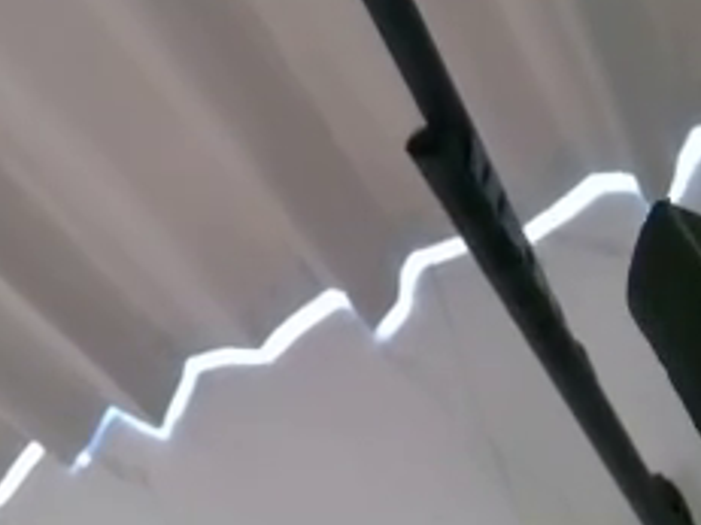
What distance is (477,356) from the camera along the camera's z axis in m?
1.367

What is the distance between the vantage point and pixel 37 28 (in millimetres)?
1111

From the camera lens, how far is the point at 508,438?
1.268 metres

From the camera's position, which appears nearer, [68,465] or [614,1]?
[614,1]

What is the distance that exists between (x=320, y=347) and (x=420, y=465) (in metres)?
0.274

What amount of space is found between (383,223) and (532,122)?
0.782 feet

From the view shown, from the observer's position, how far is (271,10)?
1177mm

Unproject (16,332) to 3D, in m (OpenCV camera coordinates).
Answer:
(-0.484, 0.102, 1.374)

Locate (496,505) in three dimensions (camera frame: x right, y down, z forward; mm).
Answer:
(166, 289, 1215)

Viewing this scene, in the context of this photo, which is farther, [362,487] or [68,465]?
[68,465]

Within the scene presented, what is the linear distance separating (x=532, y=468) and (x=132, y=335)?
596 millimetres

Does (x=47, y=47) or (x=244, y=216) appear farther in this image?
(x=244, y=216)

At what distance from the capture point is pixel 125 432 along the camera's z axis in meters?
1.544

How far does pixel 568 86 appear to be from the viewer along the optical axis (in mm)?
1315

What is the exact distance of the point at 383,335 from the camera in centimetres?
145.7

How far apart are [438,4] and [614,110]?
0.277 meters

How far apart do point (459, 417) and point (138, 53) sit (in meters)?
0.616

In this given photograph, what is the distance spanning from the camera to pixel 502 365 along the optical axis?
134.1 cm

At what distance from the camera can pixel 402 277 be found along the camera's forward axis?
1.476 meters

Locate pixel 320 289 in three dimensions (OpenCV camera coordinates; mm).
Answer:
(-50, 41, 1461)

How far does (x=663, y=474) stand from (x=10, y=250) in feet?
2.782
